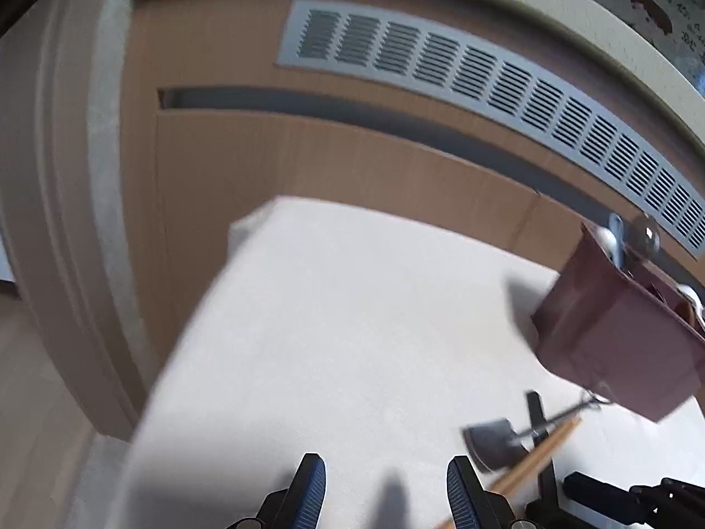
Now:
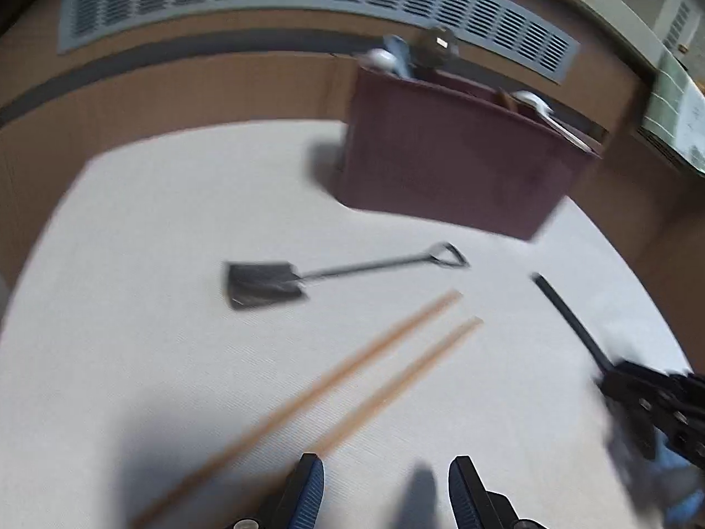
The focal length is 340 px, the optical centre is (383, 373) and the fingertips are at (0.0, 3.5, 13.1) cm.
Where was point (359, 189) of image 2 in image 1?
[559, 359]
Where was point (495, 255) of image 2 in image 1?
[635, 432]
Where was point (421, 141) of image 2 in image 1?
[623, 336]
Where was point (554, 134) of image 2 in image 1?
out of view
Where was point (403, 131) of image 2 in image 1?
[615, 325]
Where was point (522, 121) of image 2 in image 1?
[695, 336]
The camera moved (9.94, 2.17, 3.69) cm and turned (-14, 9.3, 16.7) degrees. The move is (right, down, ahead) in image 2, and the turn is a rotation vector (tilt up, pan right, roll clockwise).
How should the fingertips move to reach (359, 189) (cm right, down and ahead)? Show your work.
In image 1: (559, 359)
Lens distortion: too large to triangulate
Depth ≈ 21.0 cm
Right of the camera ≈ -1.6 cm
Down from the camera ≈ -12.7 cm
Offset = (right, down, depth) − fingertips = (-1.6, -12.7, 21.0) − (0.0, 3.5, 13.1) = (-1.6, -16.2, 7.9) cm
Between the fingers? no
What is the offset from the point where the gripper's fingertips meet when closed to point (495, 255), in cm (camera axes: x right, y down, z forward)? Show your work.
In image 1: (635, 432)
Lens distortion: too large to triangulate
Depth ≈ 23.7 cm
Right of the camera ≈ 8.4 cm
Down from the camera ≈ -8.9 cm
Offset = (right, down, depth) − fingertips = (8.4, -8.9, 23.7) − (0.0, 3.5, 13.1) = (8.4, -12.4, 10.6) cm
Between the fingers? no
